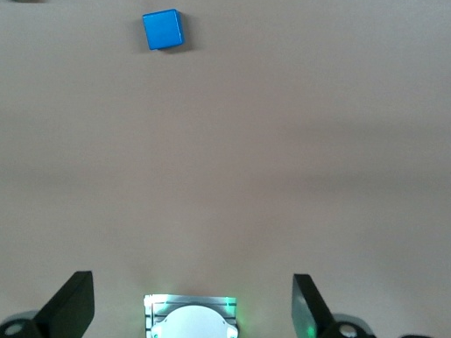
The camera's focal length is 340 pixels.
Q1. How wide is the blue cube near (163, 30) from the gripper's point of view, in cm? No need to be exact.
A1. Around 5 centimeters across.

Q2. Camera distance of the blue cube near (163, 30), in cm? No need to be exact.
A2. The camera is 49 centimeters from the blue cube near (163, 30).

